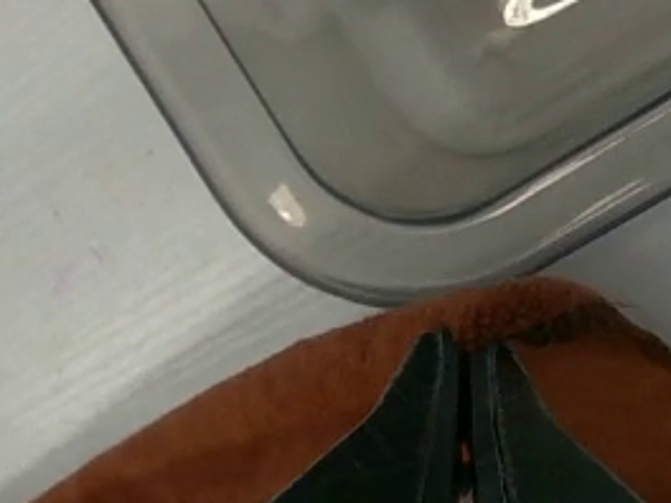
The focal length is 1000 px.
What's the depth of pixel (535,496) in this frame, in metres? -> I'd say 0.085 m.
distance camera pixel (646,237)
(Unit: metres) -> Roughly 0.249 m.
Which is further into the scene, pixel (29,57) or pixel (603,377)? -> Pixel (29,57), it's more distant.
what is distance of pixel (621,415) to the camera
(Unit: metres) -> Around 0.251 m.
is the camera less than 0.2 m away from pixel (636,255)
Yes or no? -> No
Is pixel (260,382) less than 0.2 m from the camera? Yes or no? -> No
